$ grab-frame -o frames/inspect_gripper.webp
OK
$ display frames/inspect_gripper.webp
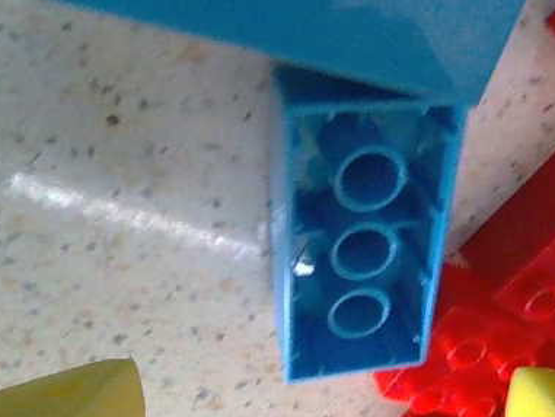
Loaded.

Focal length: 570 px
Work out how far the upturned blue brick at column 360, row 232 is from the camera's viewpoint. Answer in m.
0.114m
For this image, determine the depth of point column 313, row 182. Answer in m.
0.114m
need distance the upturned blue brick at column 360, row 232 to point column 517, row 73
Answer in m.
0.049m
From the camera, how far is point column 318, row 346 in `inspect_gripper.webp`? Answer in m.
0.124m
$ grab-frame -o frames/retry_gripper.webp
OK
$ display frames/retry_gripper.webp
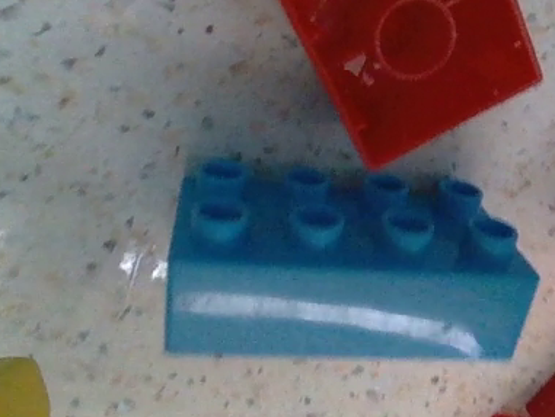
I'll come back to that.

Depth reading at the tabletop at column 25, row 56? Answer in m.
0.103m
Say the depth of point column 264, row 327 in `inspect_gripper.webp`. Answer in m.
0.146m
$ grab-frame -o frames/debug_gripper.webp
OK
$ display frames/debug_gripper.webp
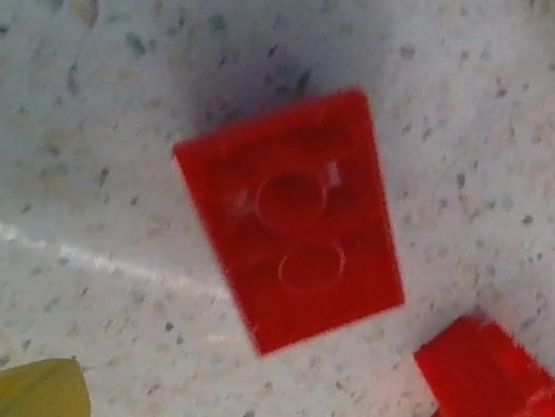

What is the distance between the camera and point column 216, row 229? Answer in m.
0.097m
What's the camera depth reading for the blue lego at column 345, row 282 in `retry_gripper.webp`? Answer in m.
0.093m
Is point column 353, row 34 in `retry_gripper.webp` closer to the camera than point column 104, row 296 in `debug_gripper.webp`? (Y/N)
Y
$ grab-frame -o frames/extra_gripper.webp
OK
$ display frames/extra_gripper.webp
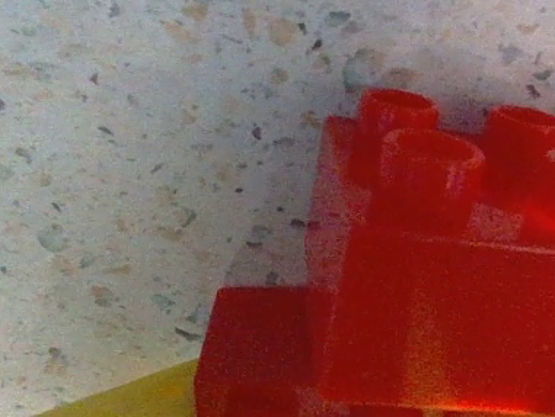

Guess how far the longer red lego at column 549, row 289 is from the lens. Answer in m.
0.050m
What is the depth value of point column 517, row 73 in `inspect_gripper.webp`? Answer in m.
0.117m
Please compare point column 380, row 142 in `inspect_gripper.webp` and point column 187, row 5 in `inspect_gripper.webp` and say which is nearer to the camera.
point column 187, row 5 in `inspect_gripper.webp`
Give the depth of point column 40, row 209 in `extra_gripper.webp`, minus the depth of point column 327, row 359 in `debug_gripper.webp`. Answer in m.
-0.073m
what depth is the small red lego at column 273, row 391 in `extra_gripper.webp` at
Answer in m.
0.072m
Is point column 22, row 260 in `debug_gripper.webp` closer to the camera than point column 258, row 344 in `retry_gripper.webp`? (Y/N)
N
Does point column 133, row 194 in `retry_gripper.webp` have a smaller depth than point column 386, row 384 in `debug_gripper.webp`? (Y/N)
Y
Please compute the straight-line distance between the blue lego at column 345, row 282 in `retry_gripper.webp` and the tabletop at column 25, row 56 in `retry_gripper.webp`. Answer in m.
0.069m
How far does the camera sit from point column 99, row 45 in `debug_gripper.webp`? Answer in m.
0.099m
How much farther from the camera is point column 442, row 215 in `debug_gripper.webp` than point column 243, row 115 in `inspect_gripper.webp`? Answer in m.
0.020m
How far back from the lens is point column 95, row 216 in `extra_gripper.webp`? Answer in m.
0.081m
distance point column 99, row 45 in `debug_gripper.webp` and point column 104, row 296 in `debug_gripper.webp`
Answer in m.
0.056m
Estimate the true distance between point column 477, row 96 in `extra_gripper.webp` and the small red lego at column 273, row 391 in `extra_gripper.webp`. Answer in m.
0.046m
